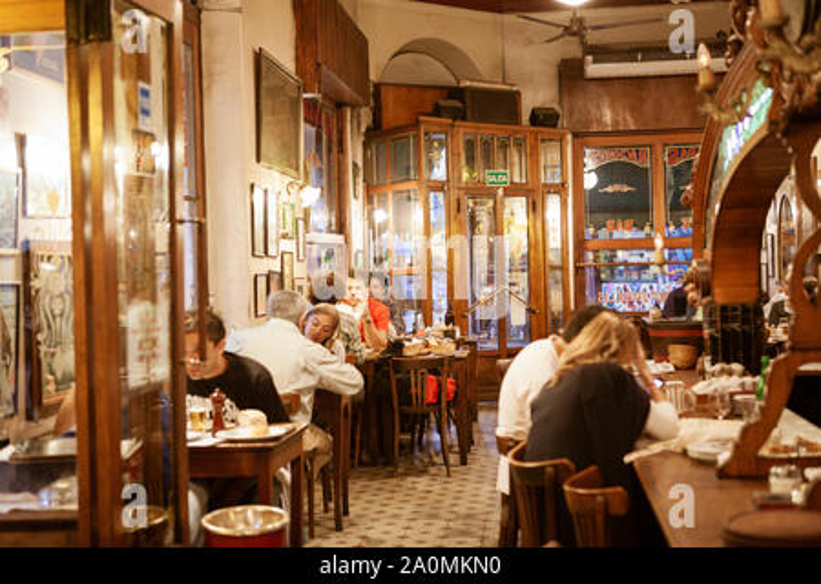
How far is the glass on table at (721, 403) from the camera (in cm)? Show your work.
Edges: (722, 390), (723, 419)
Physical span ≈ 13.0 cm
Span in the image = sqrt((723 - 722)^2 + (419 - 390)^2) = 29 px
Focal length ≈ 950 px
Depth = focal length * physical span / span in the image = 950 * 13.0 / 29 = 425.9 cm
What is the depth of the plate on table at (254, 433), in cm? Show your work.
Edges: (215, 436), (293, 430)
Physical span ≈ 34.6 cm
Span in the image = sqrt((293 - 215)^2 + (436 - 430)^2) = 78 px
Depth = focal length * physical span / span in the image = 950 * 34.6 / 78 = 421.4 cm
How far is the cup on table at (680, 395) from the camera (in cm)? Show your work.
Edges: (680, 380), (680, 415)
Physical span ≈ 17.1 cm
Span in the image = 415 - 380 = 35 px
Depth = focal length * physical span / span in the image = 950 * 17.1 / 35 = 464.1 cm
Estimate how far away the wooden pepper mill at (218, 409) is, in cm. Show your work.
Edges: (216, 389), (218, 432)
Physical span ≈ 19.5 cm
Span in the image = sqrt((218 - 216)^2 + (432 - 389)^2) = 43 px
Depth = focal length * physical span / span in the image = 950 * 19.5 / 43 = 430.8 cm
